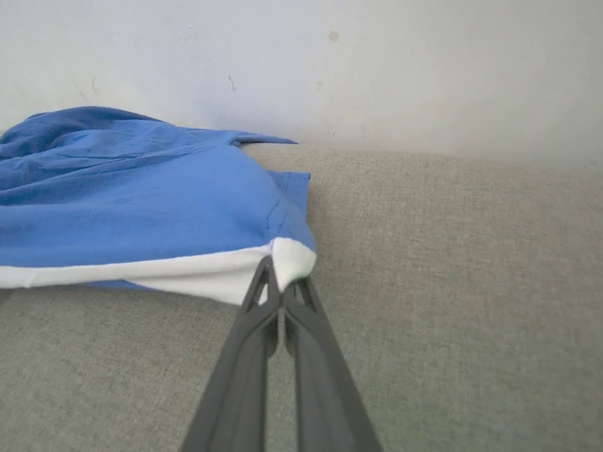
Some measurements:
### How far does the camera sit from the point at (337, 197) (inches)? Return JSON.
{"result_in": 8.9}

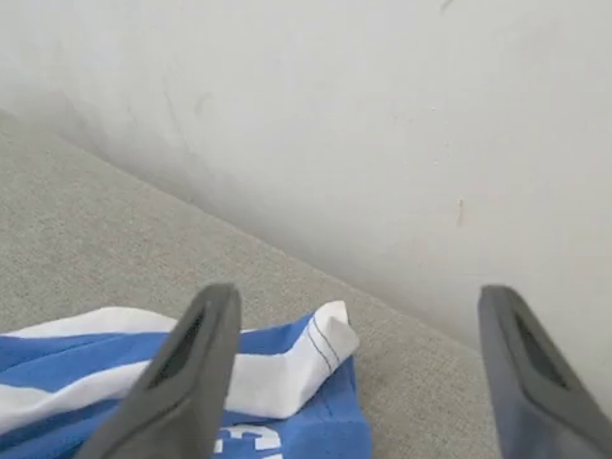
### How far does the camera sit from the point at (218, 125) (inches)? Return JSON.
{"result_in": 19.0}

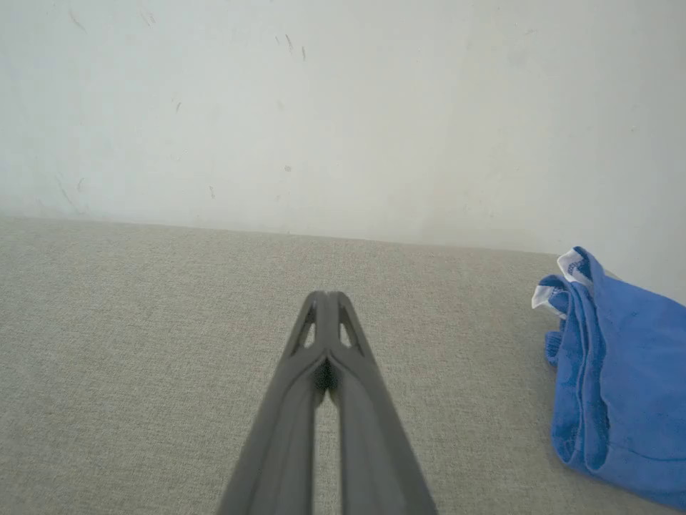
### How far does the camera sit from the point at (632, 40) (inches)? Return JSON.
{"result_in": 16.3}

